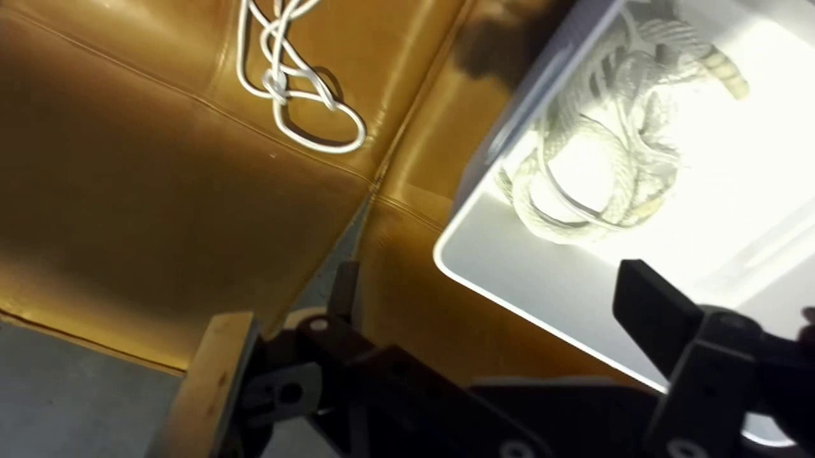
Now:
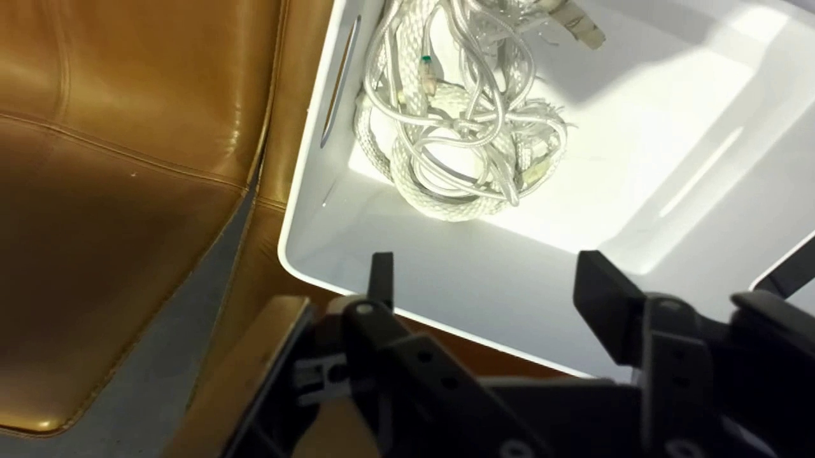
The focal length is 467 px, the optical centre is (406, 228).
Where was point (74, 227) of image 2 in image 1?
[224, 196]
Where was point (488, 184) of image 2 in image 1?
[599, 214]
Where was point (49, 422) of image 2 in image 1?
hidden
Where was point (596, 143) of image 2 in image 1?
[709, 191]
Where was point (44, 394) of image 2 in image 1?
hidden
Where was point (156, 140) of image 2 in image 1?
[296, 126]
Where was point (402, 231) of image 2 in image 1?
[518, 246]
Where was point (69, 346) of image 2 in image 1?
[233, 308]
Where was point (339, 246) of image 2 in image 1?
[473, 251]
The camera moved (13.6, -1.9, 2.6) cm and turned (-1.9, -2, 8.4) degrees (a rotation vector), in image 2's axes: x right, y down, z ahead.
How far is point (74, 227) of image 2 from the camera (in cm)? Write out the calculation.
Match in image 1: (224, 196)
Lens distortion: small
With the camera's turn undone = (224, 196) rotated by (1.9, 2, -8.4) degrees = (238, 206)
Parallax in x = 238 - 74 = 164 px
Pixels from centre = 238 - 406 = -168 px
Depth = (focal length * move right - pixels from centre * move ahead) / parallax = (467 * 13.6 - (-168) * 2.6) / 164 = (6351.2 - (-436.8)) / 164 = 6788 / 164 = 41.4 cm
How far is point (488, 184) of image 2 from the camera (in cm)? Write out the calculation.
Match in image 1: (599, 214)
Lens distortion: small
With the camera's turn undone = (599, 214) rotated by (1.9, 2, -8.4) degrees = (613, 168)
Parallax in x = 613 - 488 = 125 px
Pixels from centre = 613 - 406 = 207 px
Depth = (focal length * move right - pixels from centre * move ahead) / parallax = (467 * 13.6 - 207 * 2.6) / 125 = (6351.2 - 538.2) / 125 = 5813 / 125 = 46.5 cm
